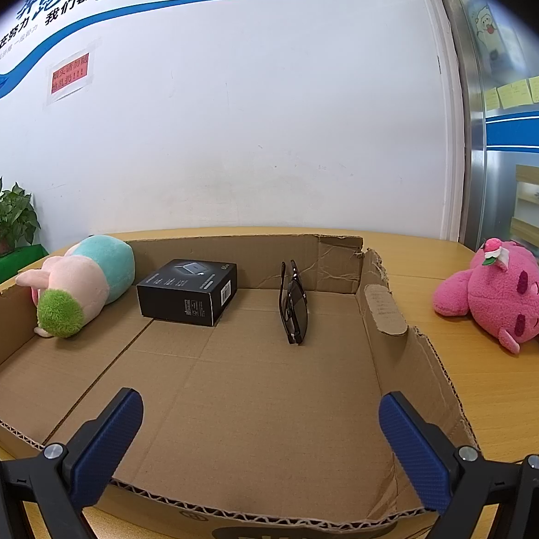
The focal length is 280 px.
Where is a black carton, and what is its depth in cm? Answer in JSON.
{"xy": [190, 291], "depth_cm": 31.0}
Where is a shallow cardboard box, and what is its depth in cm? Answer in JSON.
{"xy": [259, 445], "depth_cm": 18.0}
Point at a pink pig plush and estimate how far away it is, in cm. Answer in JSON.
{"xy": [487, 295], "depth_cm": 26.1}
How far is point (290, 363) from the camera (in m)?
0.260
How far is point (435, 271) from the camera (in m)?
0.501
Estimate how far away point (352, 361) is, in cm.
25.9
